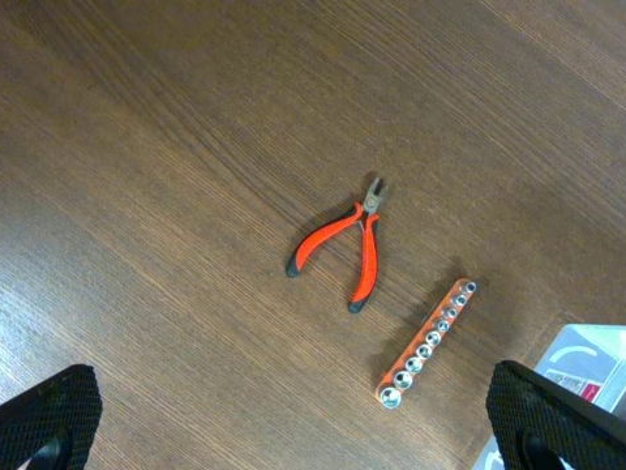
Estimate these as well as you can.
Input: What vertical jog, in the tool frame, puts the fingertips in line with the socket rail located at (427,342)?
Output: 15.0cm down
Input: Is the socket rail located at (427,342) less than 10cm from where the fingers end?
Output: no
